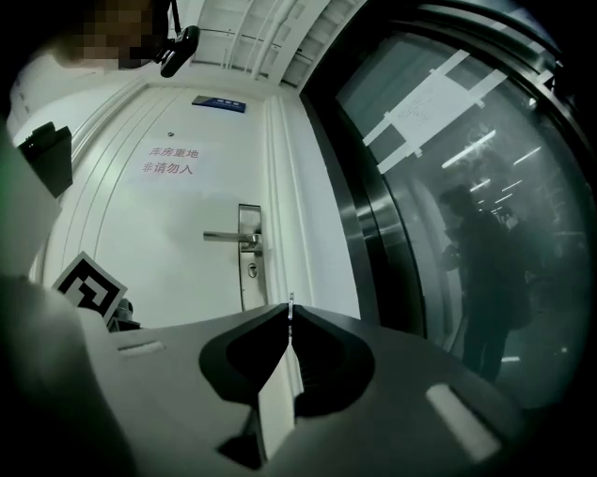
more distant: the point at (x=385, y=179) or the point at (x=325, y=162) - the point at (x=325, y=162)
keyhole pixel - (x=251, y=271)
